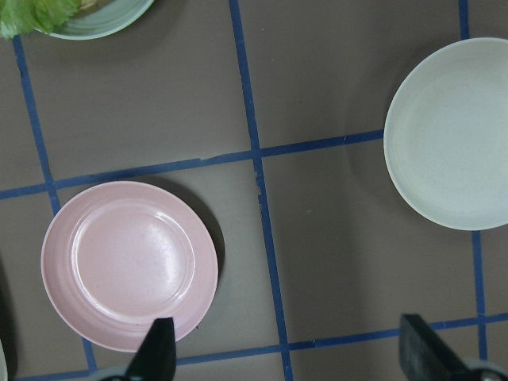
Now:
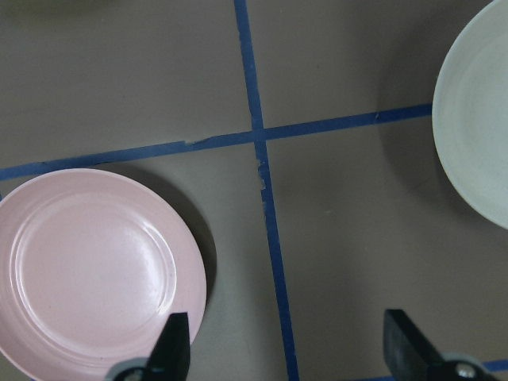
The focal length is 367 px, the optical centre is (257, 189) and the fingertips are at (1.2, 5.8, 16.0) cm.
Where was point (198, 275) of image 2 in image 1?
[211, 260]
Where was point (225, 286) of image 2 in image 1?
[231, 268]
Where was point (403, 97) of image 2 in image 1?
[364, 124]
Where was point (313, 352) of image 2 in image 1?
[298, 318]
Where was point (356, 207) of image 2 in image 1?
[330, 207]
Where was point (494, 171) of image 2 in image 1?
[432, 180]
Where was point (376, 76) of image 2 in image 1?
[344, 109]
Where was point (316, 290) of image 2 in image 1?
[300, 271]
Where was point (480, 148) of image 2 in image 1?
[422, 162]
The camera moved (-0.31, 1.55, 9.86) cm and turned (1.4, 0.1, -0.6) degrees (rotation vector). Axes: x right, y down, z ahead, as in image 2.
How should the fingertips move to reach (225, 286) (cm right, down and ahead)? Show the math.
Same point in image 1: (231, 268)
Lens distortion: small
Without the rotation = (231, 268) rotated by (-1.4, -0.1, 0.6) degrees = (229, 277)
Disparity in y = 277 - 286 = -9 px, too small to triangulate
Depth ≈ 32.0 cm
Right of the camera = (x - centre x) · depth / focal length = (225 - 257) · 32.0 / 367 = -2.8 cm
Down from the camera = (y - centre y) · depth / focal length = (286 - 189) · 32.0 / 367 = 8.5 cm
From the fingertips = (right, down, depth) - fingertips = (-2.8, 8.5, 32.0) - (1.2, 5.8, 16.0) = (-4.0, 2.7, 16.0) cm
Would the fingertips close on that exact spot? no
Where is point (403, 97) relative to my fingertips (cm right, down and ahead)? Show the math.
Same point in image 1: (364, 124)
Lens distortion: small
Without the rotation = (364, 124) rotated by (-1.4, -0.1, 0.6) degrees = (364, 134)
Disparity in x = 364 - 403 = -39 px
Pixels from centre = 364 - 257 = 107 px
Depth = (focal length · move right - pixels from centre · move ahead) / disparity = (367 · (-0.31) - 107 · 9.86) / (-39) = (-113.77 - 1055.02) / (-39) = -1168.79 / (-39) = 30.0 cm
Right of the camera = (x - centre x) · depth / focal length = (403 - 257) · 30.0 / 367 = 11.9 cm
Down from the camera = (y - centre y) · depth / focal length = (97 - 189) · 30.0 / 367 = -7.5 cm
From the fingertips = (right, down, depth) - fingertips = (11.9, -7.5, 30.0) - (1.2, 5.8, 16.0) = (10.7, -13.3, 14.0) cm
Would the fingertips close on that exact spot? no
